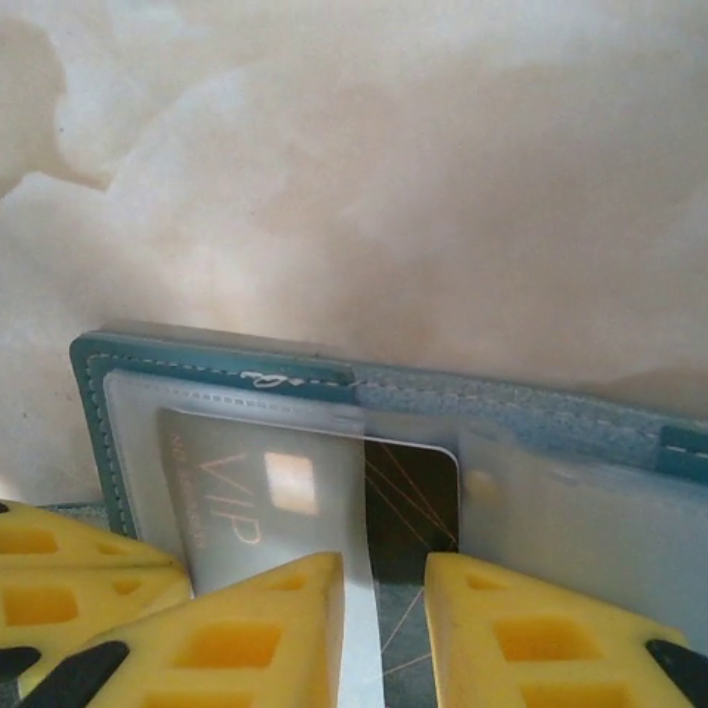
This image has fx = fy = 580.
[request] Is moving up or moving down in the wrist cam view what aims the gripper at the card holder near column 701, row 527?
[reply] Up.
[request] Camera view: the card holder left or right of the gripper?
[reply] Right.
